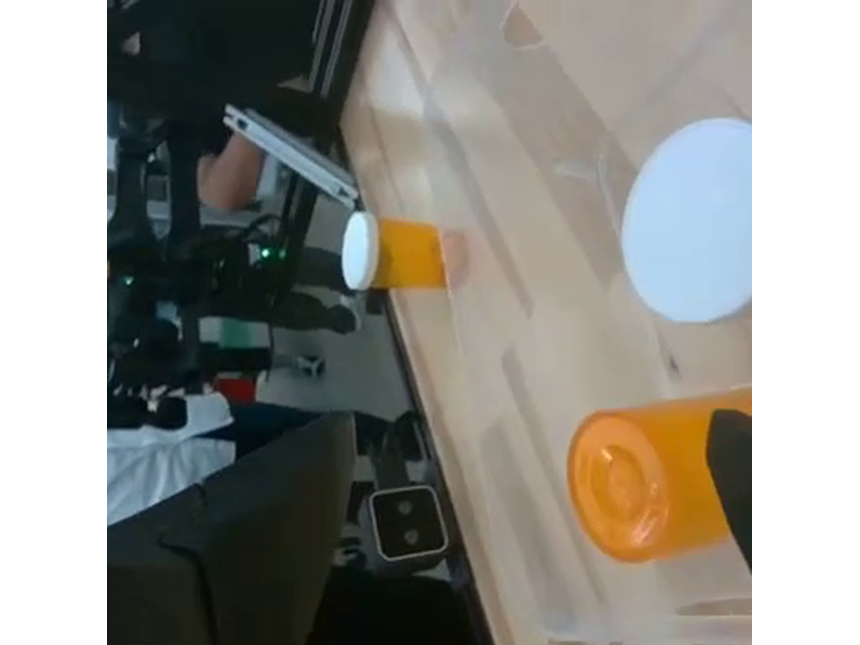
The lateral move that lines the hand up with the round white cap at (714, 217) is 4 centimetres right.
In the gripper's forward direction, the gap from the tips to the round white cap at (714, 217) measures 3 centimetres.
